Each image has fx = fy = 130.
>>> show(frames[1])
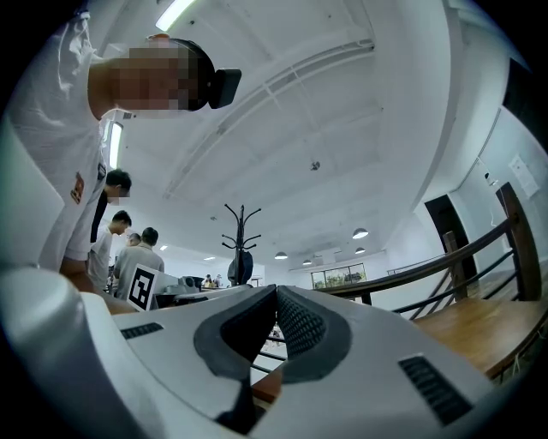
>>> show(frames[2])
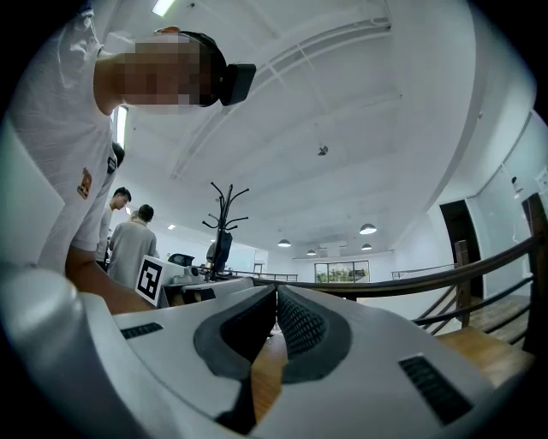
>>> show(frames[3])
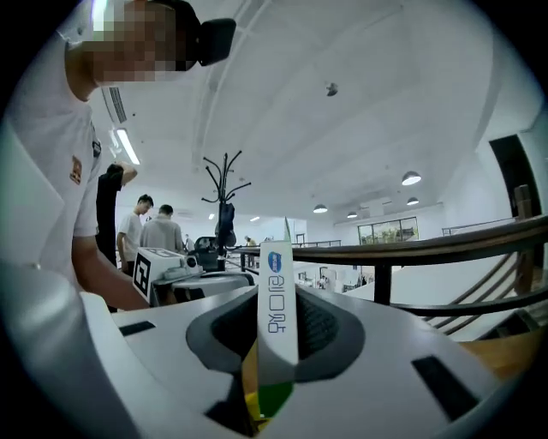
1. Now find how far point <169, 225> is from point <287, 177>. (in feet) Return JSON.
{"answer_ft": 16.5}
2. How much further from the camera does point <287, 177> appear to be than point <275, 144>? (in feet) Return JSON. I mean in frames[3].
{"answer_ft": 5.8}
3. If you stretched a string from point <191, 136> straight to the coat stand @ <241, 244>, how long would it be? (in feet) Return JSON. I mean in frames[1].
{"answer_ft": 10.3}
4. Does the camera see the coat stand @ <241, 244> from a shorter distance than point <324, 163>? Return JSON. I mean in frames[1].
{"answer": true}
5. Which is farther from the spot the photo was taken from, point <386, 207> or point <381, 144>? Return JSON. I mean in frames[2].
{"answer": "point <386, 207>"}
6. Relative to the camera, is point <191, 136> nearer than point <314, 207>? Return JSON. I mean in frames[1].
{"answer": true}
